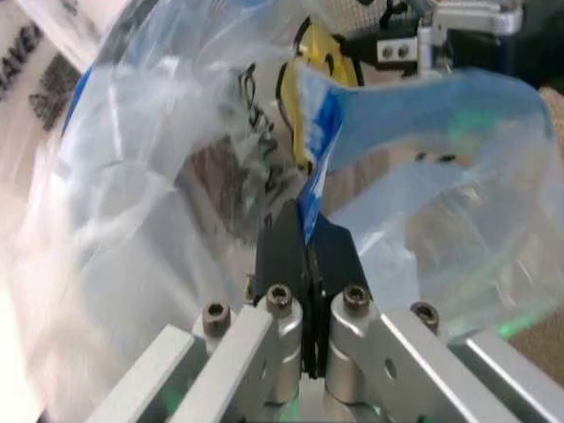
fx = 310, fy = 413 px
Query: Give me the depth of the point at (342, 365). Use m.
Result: 0.093
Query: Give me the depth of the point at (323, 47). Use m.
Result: 0.219
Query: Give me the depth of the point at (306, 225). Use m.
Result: 0.122
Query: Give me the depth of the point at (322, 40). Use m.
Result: 0.220
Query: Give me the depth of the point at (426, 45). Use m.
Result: 0.197
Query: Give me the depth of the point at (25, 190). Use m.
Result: 0.351
